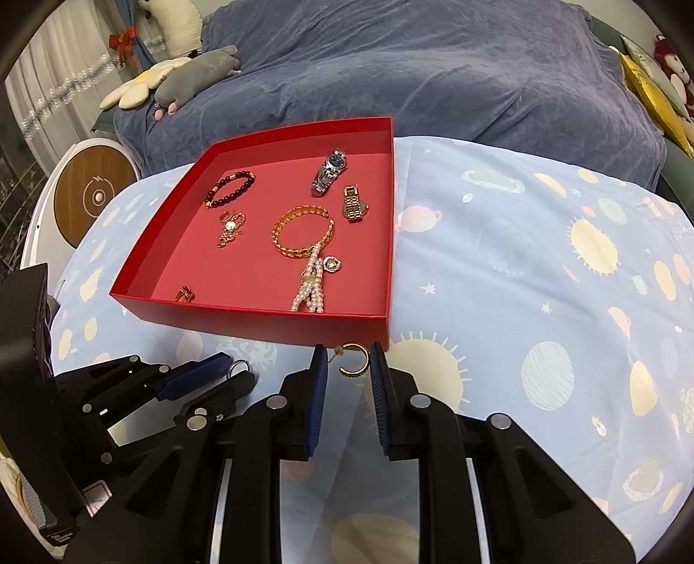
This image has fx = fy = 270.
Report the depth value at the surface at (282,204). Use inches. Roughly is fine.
10
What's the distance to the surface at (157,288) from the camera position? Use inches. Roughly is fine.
9
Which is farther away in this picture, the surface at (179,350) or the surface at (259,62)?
surface at (259,62)
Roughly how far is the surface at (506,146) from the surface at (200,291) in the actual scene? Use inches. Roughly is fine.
31
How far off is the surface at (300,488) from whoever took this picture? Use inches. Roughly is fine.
5
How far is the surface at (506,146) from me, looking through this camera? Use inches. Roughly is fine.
23
